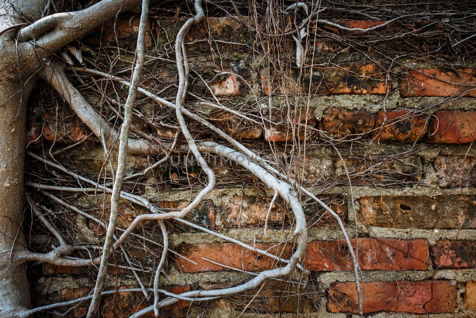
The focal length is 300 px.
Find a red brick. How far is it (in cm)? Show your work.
Pixel: (394, 296)
Endpoints: (328, 298), (456, 295)
Size in the image = √((456 − 328)² + (298 − 295)²) = 128 px
True size ≈ 22.0 cm
Distance from the camera = focal length × true size / size in the image = 300 × 22.0 / 128 = 51.6 cm
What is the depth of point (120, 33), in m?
0.545
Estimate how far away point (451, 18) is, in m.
0.546
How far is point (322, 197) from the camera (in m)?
0.533
